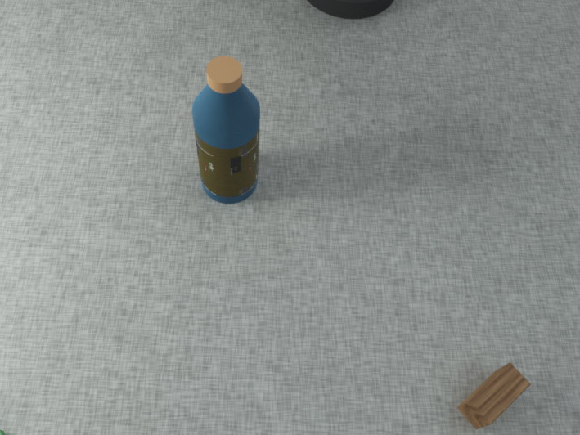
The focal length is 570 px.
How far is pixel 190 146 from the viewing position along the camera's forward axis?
0.652m

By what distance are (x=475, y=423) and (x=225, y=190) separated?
0.328 m

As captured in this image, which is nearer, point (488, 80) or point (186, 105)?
point (186, 105)

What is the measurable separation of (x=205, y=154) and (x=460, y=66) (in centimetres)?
37.9

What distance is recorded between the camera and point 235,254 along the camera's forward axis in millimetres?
595

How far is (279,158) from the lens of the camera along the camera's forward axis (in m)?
0.654

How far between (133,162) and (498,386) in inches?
17.20

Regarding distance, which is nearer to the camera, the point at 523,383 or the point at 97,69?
the point at 523,383

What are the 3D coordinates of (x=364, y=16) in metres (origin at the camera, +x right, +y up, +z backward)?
(0.099, 0.267, -0.757)

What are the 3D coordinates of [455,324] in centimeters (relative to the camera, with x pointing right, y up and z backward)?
(16.6, -10.7, -57.8)

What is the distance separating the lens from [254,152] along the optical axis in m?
0.562

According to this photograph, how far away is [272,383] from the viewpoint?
0.539 meters

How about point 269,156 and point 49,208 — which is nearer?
point 49,208

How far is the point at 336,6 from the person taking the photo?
0.742 metres

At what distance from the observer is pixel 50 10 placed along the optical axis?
73.3 cm

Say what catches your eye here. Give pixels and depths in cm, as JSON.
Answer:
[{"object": "block", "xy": [493, 396], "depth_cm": 51.0}, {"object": "bottle", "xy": [227, 132], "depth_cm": 50.9}]

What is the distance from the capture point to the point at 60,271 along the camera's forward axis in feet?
1.881

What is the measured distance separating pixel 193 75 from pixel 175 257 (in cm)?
24.2
